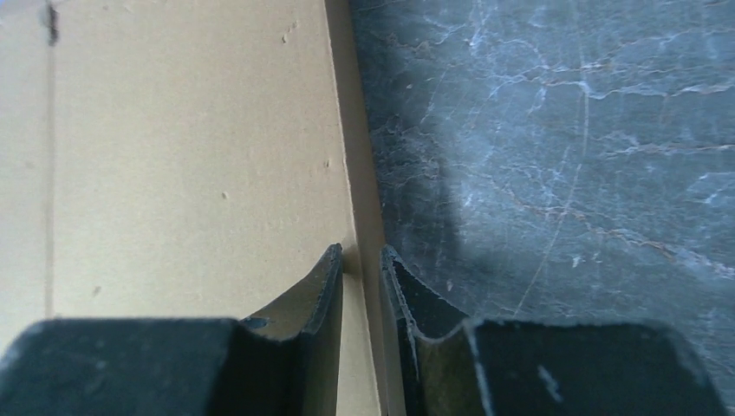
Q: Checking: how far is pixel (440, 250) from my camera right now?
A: 18.9 centimetres
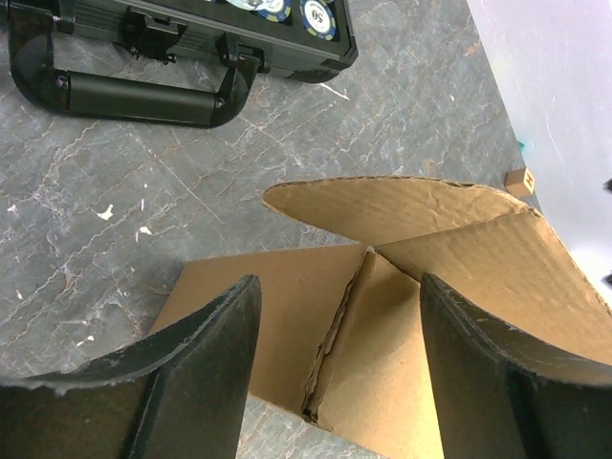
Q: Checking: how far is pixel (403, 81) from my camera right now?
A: 47.8 centimetres
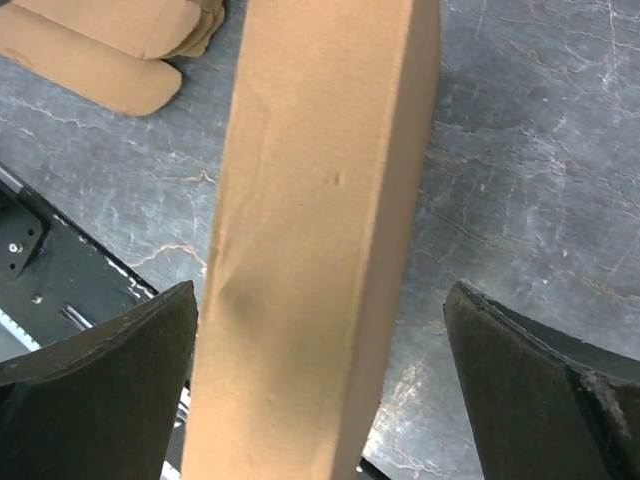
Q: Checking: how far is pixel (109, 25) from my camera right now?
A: 37.4 centimetres
